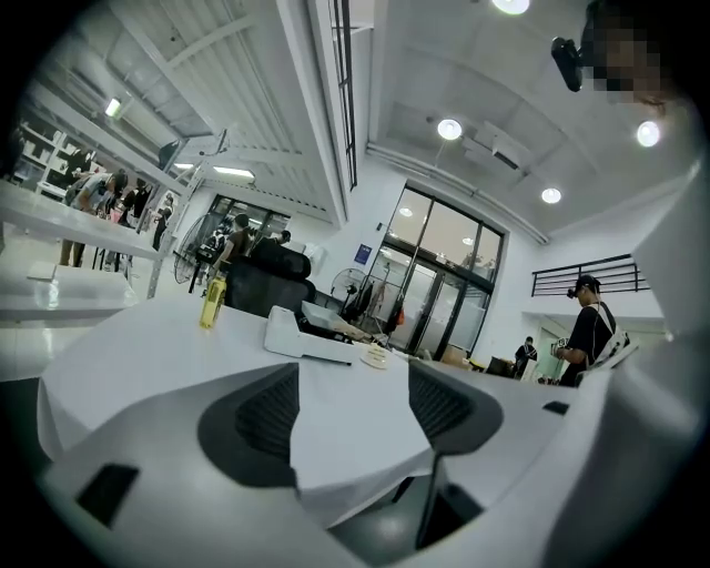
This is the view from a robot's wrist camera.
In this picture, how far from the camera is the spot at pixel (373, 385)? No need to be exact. It's roughly 52 cm from the lens.
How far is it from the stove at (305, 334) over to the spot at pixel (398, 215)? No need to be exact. My estimate is 453 cm.
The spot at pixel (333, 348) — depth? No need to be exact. 55 cm.
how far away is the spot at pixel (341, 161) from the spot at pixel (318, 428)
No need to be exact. About 277 cm apart.
